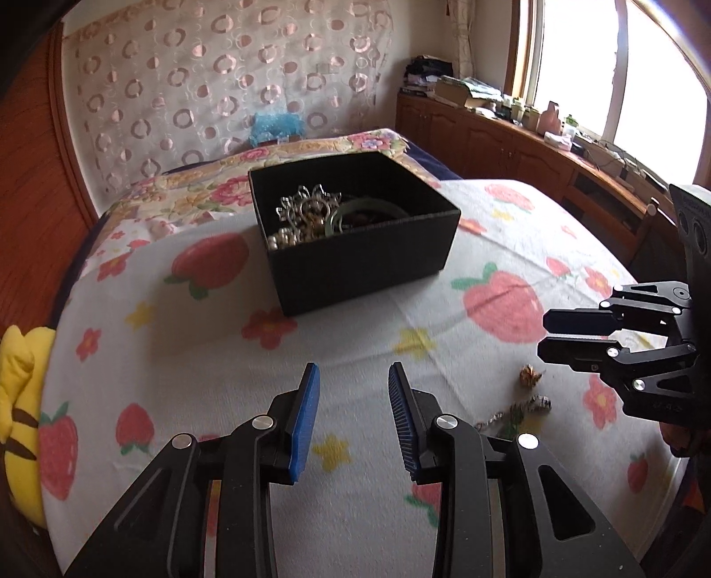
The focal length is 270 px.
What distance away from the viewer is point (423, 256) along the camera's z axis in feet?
0.60

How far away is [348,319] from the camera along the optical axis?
6.97 inches

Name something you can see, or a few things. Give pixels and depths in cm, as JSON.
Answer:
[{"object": "black box", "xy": [356, 262], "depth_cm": 16.2}, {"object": "strawberry sheet", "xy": [356, 347], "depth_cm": 16.4}]

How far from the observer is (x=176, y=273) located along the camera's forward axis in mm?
202

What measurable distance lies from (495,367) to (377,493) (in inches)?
4.09

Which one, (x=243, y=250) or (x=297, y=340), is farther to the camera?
(x=243, y=250)

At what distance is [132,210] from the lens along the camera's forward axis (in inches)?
29.44

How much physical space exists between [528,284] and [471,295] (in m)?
0.07

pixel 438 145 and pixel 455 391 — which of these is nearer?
pixel 455 391

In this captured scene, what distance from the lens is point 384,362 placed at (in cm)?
15.7

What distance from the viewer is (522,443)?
0.06 m

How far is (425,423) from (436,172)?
1.14 meters

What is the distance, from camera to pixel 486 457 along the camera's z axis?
0.06 metres

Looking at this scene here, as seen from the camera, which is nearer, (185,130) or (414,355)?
(414,355)

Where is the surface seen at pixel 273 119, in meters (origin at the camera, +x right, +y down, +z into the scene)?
(-0.573, -1.277, 1.541)

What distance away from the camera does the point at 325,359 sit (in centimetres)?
15.7

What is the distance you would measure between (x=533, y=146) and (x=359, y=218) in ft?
4.45

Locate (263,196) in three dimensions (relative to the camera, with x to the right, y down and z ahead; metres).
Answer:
(-0.080, -0.093, 0.219)
